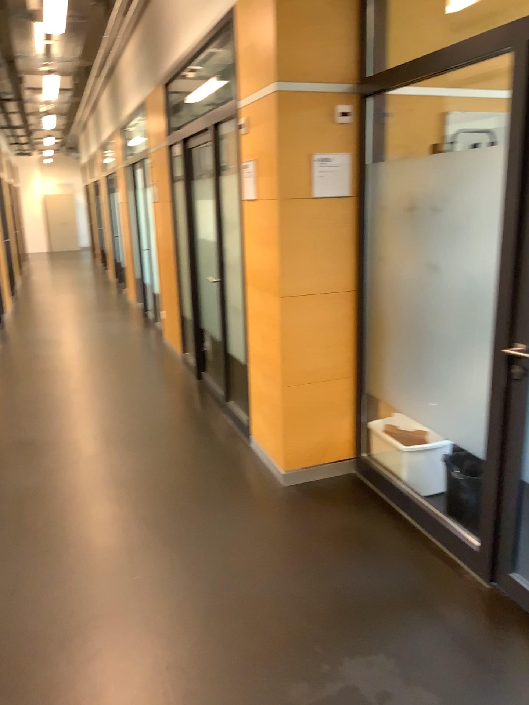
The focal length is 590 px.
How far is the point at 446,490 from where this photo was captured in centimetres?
279

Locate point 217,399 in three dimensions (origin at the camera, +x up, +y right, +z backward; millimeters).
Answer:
(-394, -330, -4242)

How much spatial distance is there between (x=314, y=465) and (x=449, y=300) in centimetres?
135

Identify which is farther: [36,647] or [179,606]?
[179,606]

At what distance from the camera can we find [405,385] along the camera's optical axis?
2982 millimetres

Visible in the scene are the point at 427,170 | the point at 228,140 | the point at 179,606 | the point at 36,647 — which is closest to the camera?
the point at 36,647

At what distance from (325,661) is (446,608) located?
1.84 feet

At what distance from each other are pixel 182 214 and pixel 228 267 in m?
1.51

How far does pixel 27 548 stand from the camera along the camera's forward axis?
2777 mm

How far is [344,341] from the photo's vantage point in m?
3.18

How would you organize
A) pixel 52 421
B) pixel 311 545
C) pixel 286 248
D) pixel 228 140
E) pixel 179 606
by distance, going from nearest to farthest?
pixel 179 606
pixel 311 545
pixel 286 248
pixel 228 140
pixel 52 421

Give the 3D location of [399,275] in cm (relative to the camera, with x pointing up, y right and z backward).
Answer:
(33, 65, -281)

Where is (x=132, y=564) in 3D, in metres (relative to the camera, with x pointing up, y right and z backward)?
(-0.98, -0.59, -2.63)

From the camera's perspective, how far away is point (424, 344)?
2746 mm

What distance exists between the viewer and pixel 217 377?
417 centimetres

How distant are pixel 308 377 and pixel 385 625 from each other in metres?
1.38

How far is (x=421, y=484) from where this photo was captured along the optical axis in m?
2.90

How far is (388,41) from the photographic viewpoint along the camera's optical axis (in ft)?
10.3

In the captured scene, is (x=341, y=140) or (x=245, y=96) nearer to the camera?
(x=341, y=140)

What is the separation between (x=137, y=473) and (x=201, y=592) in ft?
3.93

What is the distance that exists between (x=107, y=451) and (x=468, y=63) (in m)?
2.98

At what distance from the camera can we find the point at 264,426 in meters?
3.33
